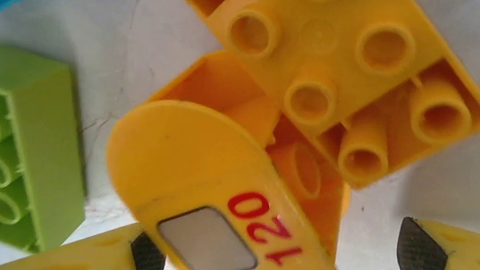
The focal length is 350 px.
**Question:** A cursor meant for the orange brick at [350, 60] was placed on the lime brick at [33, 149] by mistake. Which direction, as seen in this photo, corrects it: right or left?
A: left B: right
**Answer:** B: right

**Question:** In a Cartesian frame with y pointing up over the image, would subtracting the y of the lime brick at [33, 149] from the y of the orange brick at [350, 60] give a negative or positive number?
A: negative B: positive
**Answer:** B: positive

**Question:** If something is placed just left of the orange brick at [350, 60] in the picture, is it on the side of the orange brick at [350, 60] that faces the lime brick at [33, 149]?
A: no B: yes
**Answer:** B: yes

